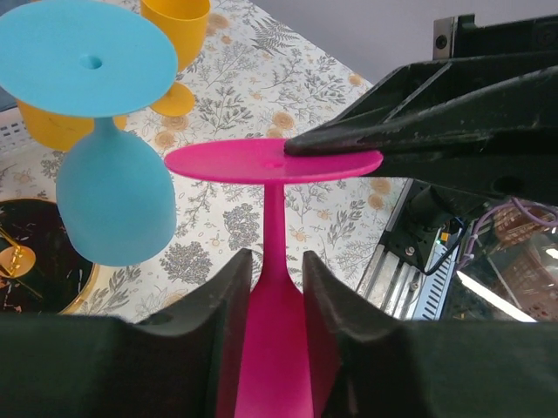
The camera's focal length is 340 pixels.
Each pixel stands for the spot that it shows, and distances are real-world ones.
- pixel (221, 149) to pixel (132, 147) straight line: 10.0 cm
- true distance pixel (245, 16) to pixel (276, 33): 7.3 cm
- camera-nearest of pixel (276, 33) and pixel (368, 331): Pixel (368, 331)
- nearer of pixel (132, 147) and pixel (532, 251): Pixel (132, 147)
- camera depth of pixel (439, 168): 12.3 cm
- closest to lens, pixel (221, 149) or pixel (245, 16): Pixel (221, 149)
